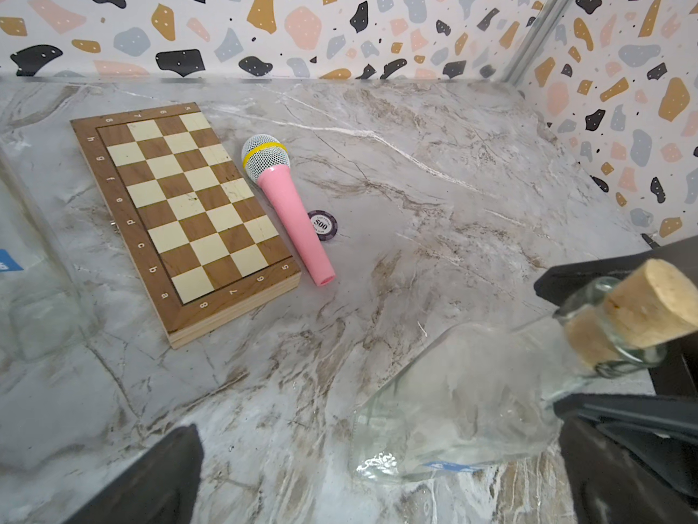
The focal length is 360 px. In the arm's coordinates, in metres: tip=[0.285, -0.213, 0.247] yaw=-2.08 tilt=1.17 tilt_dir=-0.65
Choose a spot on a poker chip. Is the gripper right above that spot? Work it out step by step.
Poker chip: pixel (322, 224)
Where the gripper would land: (278, 511)
Error right in the image ≈ 0.004 m
Error up in the image ≈ 0.252 m
Image right, in the arm's axes = (cos(yaw), sin(yaw)) = (cos(-2.08), sin(-2.08)) = (-0.487, -0.873)
Image up, in the arm's axes = (-sin(yaw), cos(yaw)) = (0.873, -0.487)
Move = error right × image right + error up × image up = 0.004 × (-0.487, -0.873) + 0.252 × (0.873, -0.487) = (0.218, -0.126) m
Target = tip + move = (0.285, -0.213) + (0.218, -0.126) = (0.503, -0.339) m
Length of the move = √(0.218² + (-0.126)²) = 0.252 m
Lined up (within 0.02 m)? 0.252 ≥ 0.02, so no
